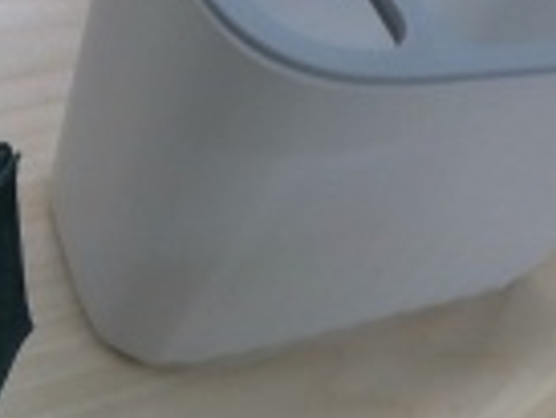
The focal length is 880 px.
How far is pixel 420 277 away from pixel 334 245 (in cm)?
4.9

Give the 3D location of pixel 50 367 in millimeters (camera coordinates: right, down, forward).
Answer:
(-53, 36, 207)

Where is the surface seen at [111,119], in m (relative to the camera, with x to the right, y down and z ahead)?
(-0.033, -0.018, 0.172)

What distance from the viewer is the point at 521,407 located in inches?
9.84

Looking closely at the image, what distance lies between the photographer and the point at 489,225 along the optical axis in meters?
0.21

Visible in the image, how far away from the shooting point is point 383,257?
0.662ft

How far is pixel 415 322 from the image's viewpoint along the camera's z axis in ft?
0.83

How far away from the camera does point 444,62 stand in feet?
0.46

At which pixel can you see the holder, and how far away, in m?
[371, 115], 0.140 m

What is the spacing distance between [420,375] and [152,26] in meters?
0.14

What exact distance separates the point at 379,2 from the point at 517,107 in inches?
1.24

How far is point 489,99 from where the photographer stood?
151 millimetres

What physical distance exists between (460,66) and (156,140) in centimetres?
5.5

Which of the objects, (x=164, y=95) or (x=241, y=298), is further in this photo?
(x=241, y=298)

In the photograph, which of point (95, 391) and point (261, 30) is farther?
point (95, 391)

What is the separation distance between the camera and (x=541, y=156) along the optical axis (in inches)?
7.23

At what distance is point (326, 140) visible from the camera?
0.469 ft
